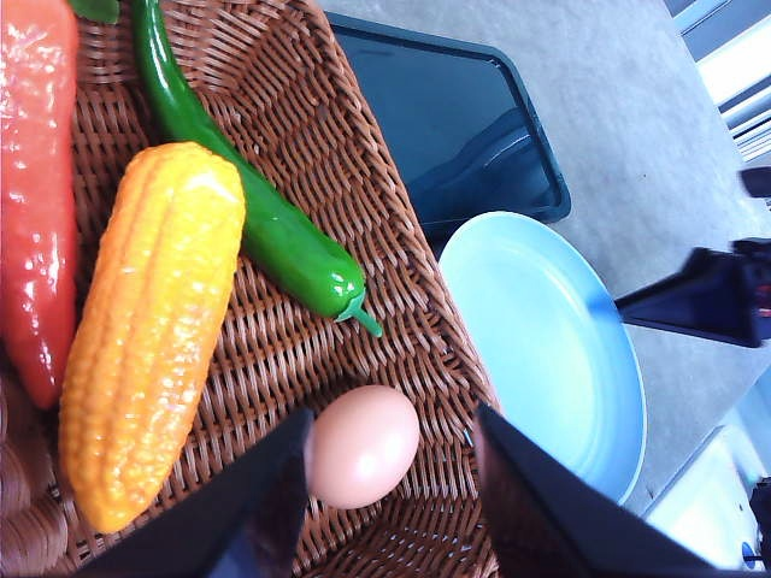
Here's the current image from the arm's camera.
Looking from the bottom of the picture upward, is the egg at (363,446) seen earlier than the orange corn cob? yes
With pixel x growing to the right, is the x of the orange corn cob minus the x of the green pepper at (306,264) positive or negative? negative
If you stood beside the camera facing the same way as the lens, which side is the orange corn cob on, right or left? left
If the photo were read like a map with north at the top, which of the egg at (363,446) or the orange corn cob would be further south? the egg
